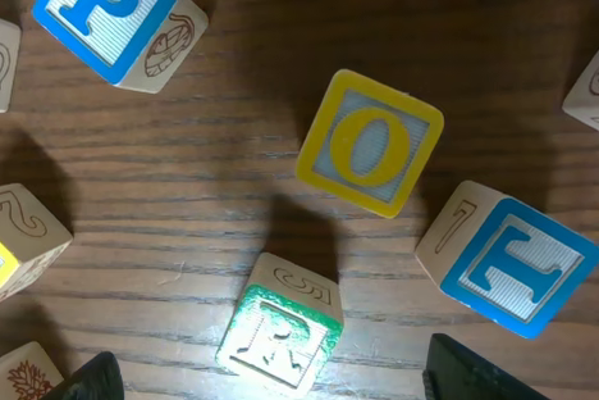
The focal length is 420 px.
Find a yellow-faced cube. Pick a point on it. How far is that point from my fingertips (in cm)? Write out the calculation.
Where the fingertips would meet: pixel (261, 381), depth ≈ 9.5 cm
Yellow-faced cube: pixel (375, 130), depth ≈ 10.3 cm
Ahead = object depth - fingertip depth = 10.3 - 9.5 = 0.8 cm
Right of the fingertips ≈ 2.8 cm
Down from the fingertips ≈ -5.9 cm
Total distance = sqrt(ahead^2 + right^2 + down^2) = sqrt(0.8^2 + 2.8^2 + (-5.9)^2) = 6.6 cm
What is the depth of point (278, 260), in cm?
14.2
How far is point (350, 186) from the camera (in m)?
0.107
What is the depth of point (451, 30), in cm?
12.3
